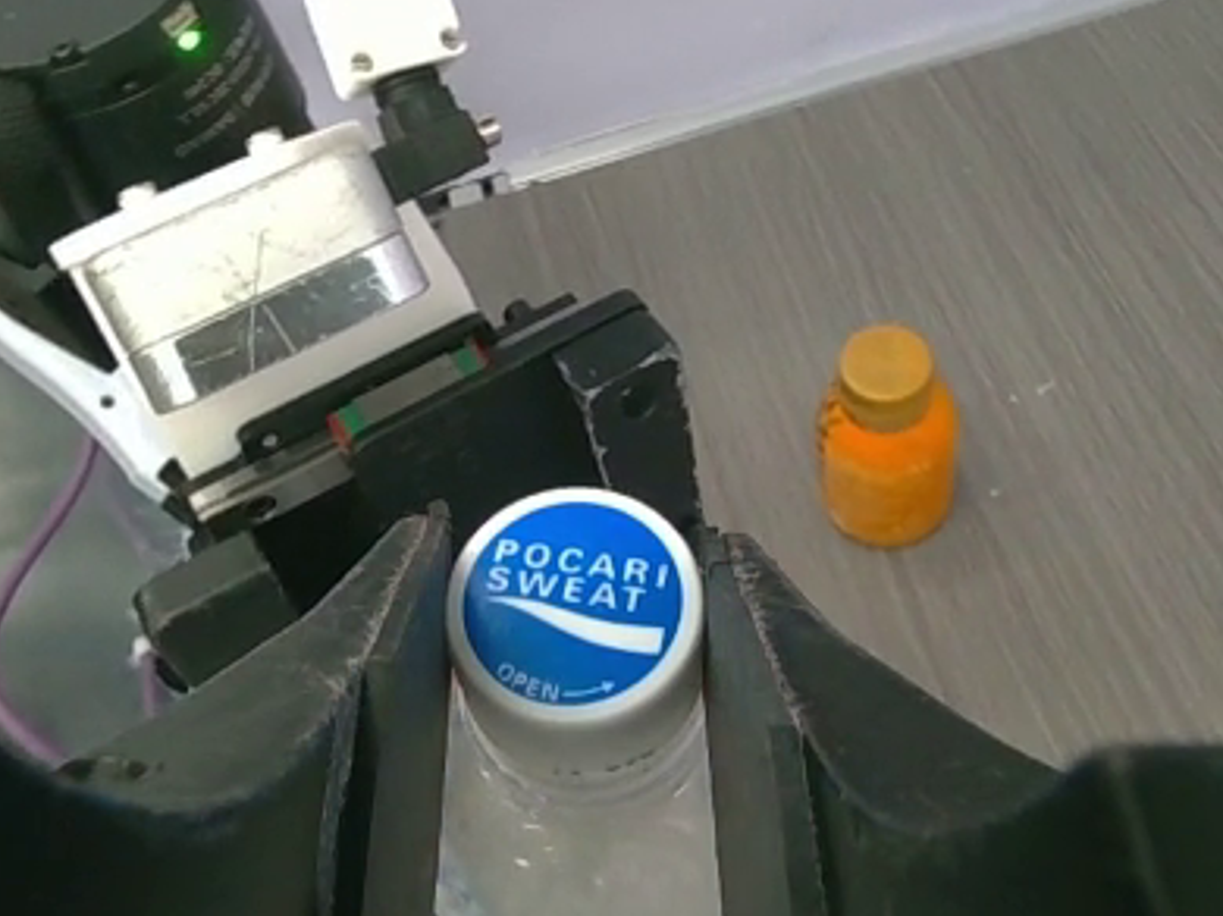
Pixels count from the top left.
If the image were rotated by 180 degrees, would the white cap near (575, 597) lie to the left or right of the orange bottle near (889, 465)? right
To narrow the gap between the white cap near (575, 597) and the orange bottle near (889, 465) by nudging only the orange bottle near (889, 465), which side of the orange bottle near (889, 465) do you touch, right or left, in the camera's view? right
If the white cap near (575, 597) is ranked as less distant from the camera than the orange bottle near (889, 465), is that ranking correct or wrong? correct
